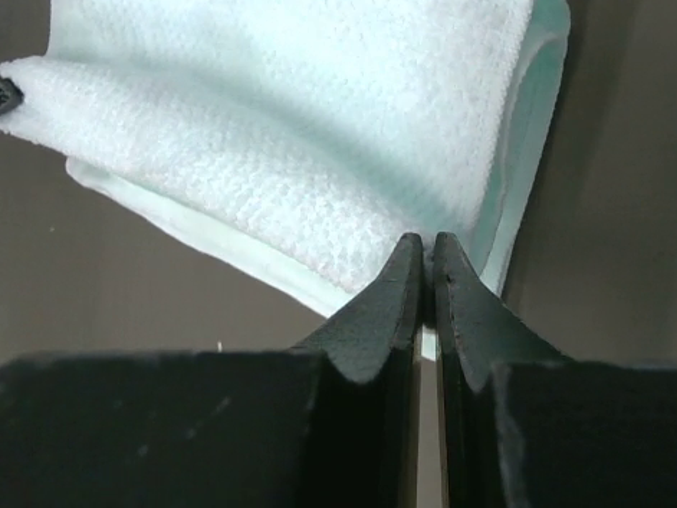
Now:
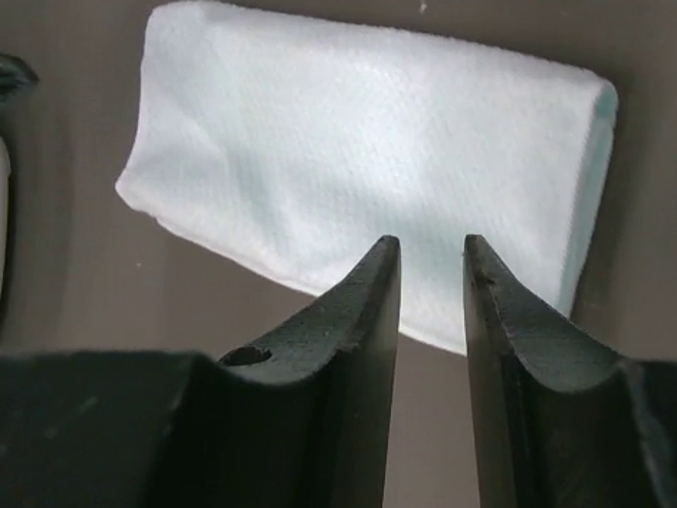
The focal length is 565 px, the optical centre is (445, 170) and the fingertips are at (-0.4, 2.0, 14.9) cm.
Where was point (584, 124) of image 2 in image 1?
[518, 24]
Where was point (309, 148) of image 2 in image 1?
[218, 65]
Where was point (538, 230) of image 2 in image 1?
[458, 164]
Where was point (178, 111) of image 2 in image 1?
[85, 25]
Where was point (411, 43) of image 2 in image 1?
out of view
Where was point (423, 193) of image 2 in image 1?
[335, 117]
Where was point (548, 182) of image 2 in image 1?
[469, 99]
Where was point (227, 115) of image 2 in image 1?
[136, 29]
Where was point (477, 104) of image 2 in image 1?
[397, 5]
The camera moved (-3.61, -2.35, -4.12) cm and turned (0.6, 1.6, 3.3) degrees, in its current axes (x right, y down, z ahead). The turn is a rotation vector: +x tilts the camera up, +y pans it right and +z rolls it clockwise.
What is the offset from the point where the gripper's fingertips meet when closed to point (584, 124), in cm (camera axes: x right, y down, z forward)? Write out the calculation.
In image 1: (518, 24)
Lens distortion: small
Corrected for the turn = (518, 24) rotated by (-0.6, -1.6, -3.3) degrees = (494, 27)
Disparity in y = 27 - 124 = -97 px
Pixels from centre = 27 - 170 = -143 px
Depth = (focal length × move down - pixels from centre × move ahead) / disparity = (565 × (-2.35) - (-143) × (-4.12)) / (-97) = (-1327.75 - 589.16) / (-97) = -1916.91 / (-97) = 19.8 cm
Right of the camera = (x - centre x) × depth / focal length = (584 - 445) × 19.8 / 565 = 4.9 cm
Down from the camera = (y - centre y) × depth / focal length = (124 - 170) × 19.8 / 565 = -1.6 cm
From the fingertips = (right, down, depth) - fingertips = (4.9, -1.6, 19.8) - (-0.4, 2.0, 14.9) = (5.3, -3.6, 4.9) cm
Is that point where the fingertips would close? no
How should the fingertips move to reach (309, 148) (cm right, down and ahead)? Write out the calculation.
In image 1: (218, 65)
Lens distortion: small
Corrected for the turn = (218, 65) rotated by (-0.6, -1.6, -3.3) degrees = (194, 84)
Disparity in x = 194 - 309 = -115 px
Pixels from centre = 194 - 445 = -251 px
Depth = (focal length × move right - pixels from centre × move ahead) / disparity = (565 × (-3.61) - (-251) × (-4.12)) / (-115) = (-2039.65 - 1034.12) / (-115) = -3073.77 / (-115) = 26.7 cm
Right of the camera = (x - centre x) × depth / focal length = (309 - 445) × 26.7 / 565 = -6.4 cm
Down from the camera = (y - centre y) × depth / focal length = (148 - 170) × 26.7 / 565 = -1.0 cm
From the fingertips = (right, down, depth) - fingertips = (-6.4, -1.0, 26.7) - (-0.4, 2.0, 14.9) = (-6.0, -3.0, 11.8) cm
Is that point where the fingertips would close? no
